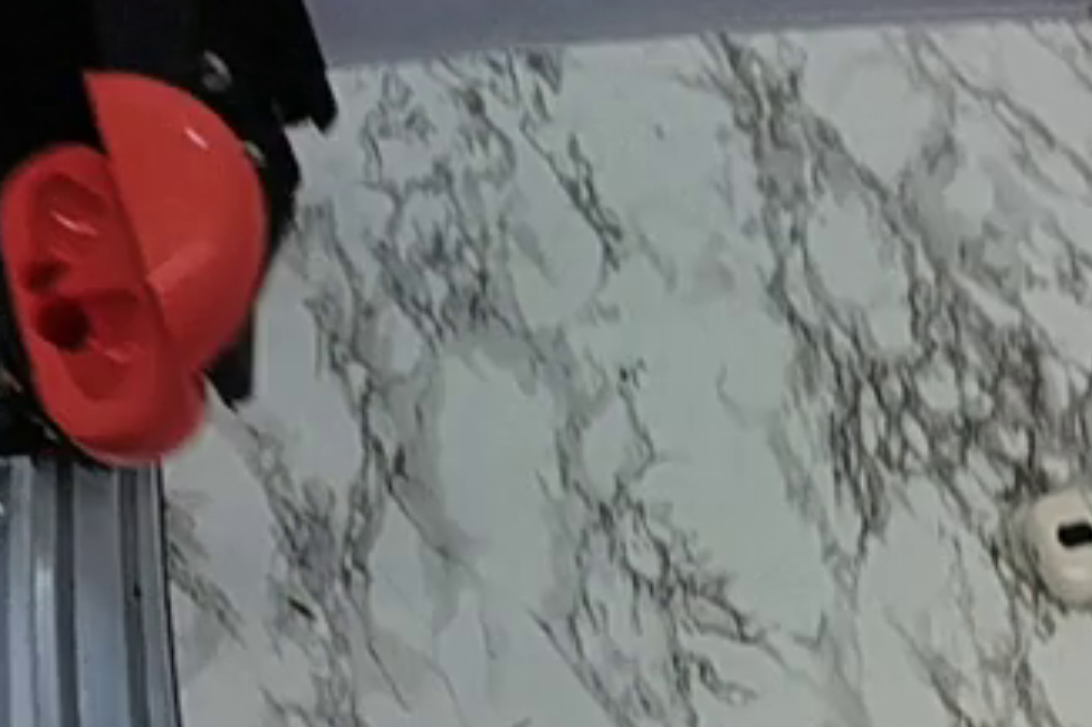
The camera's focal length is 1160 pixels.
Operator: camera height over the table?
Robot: The camera is at 424 mm.
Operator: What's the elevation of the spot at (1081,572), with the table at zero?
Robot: It's 20 mm up.
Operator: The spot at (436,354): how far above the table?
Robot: It's 0 mm up.
